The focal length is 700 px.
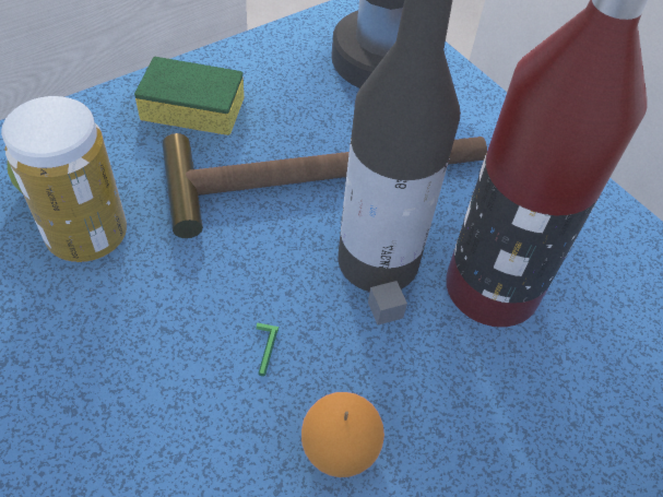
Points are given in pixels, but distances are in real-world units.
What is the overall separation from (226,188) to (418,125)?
257 mm

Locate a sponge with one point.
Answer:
(190, 95)

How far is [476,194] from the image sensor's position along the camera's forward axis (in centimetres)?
53.6

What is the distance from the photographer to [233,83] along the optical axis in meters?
0.73

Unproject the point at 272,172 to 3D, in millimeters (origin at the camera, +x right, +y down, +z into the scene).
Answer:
(-56, -73, 674)

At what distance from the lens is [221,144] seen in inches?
28.50

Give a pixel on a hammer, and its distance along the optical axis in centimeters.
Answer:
(258, 176), 67.2 centimeters

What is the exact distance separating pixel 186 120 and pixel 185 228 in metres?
0.14

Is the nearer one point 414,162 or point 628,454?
point 414,162

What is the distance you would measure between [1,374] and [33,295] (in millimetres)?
74

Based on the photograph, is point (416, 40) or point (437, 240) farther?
point (437, 240)

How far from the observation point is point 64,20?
1.09 meters

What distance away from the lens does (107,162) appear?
0.57 m

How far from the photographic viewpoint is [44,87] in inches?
45.29

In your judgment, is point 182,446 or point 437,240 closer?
point 182,446

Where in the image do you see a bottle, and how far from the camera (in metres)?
(400, 145), 0.479 metres

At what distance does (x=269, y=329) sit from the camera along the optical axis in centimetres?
59.2

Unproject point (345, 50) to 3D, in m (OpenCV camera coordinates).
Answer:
(0.016, -0.217, 0.772)

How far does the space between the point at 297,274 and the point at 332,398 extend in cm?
15.4

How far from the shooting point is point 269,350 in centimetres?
58.0
